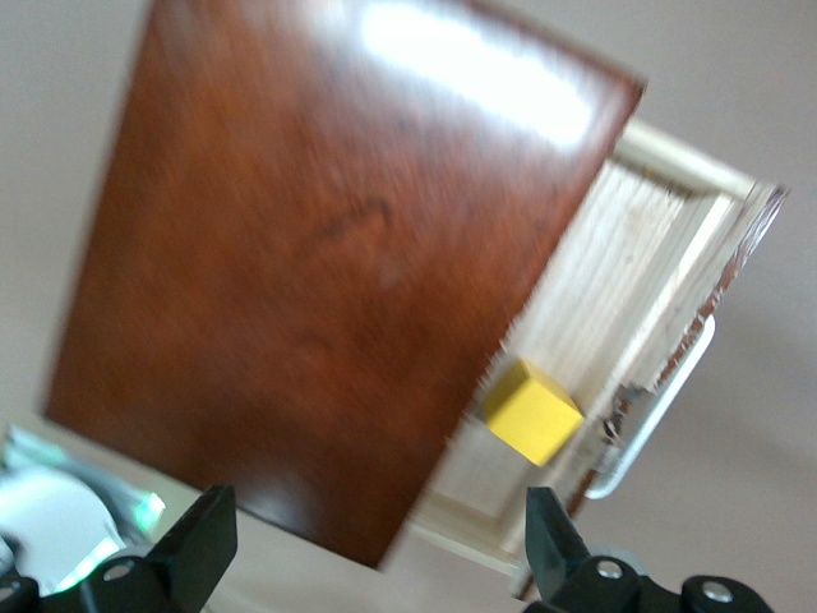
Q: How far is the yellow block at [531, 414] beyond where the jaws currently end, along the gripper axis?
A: 17.5 cm
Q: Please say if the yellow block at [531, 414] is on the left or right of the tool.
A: right
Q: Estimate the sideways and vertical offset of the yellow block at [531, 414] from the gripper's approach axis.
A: right: 9.2 cm, down: 2.4 cm
